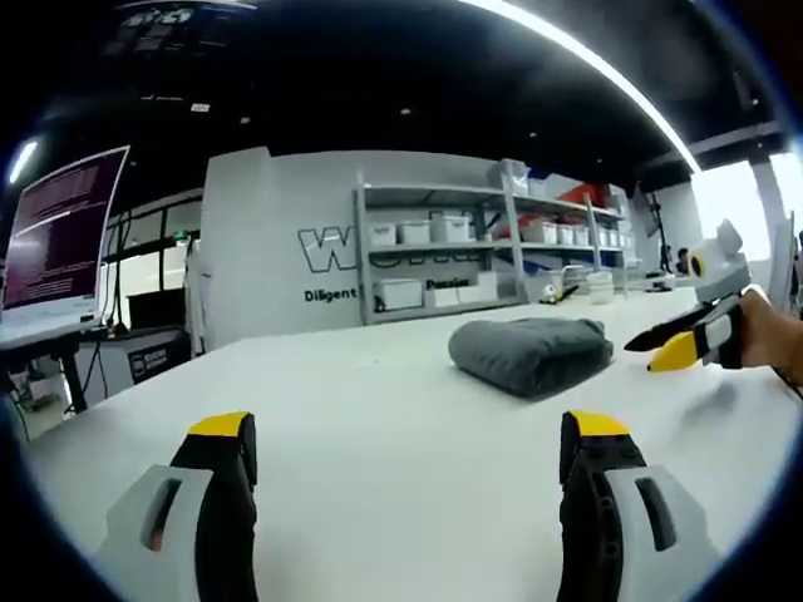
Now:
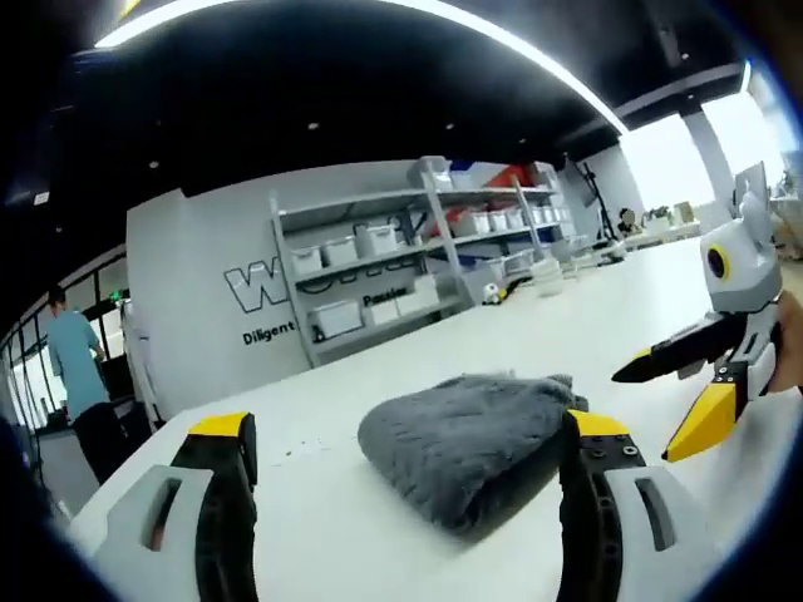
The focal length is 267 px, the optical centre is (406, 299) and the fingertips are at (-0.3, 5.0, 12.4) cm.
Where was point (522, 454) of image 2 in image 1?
[568, 350]
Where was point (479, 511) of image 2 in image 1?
[538, 379]
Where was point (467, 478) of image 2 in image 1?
[528, 353]
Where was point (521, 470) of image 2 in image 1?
[568, 363]
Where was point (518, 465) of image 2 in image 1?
[566, 357]
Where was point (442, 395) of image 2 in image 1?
[513, 323]
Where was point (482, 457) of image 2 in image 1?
[540, 343]
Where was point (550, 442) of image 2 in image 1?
[588, 353]
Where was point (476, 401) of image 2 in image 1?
[537, 325]
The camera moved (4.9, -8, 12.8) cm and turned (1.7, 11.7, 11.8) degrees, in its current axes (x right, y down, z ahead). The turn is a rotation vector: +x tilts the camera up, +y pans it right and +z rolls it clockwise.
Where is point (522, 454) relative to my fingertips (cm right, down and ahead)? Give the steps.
Match in image 1: (568, 350)
Lens distortion: too large to triangulate
Depth ≈ 15.1 cm
Right of the camera ≈ 8.1 cm
Down from the camera ≈ 10.9 cm
From the fingertips = (right, down, depth) − fingertips = (8.1, 10.9, 15.1) − (-0.3, 5.0, 12.4) = (8.4, 5.9, 2.7) cm
Between the fingers? no
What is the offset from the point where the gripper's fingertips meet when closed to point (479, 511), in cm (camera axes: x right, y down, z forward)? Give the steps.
Match in image 1: (538, 379)
Lens distortion: too large to triangulate
Depth ≈ 13.1 cm
Right of the camera ≈ 4.9 cm
Down from the camera ≈ 14.1 cm
From the fingertips = (right, down, depth) − fingertips = (4.9, 14.1, 13.1) − (-0.3, 5.0, 12.4) = (5.2, 9.1, 0.7) cm
Between the fingers? no
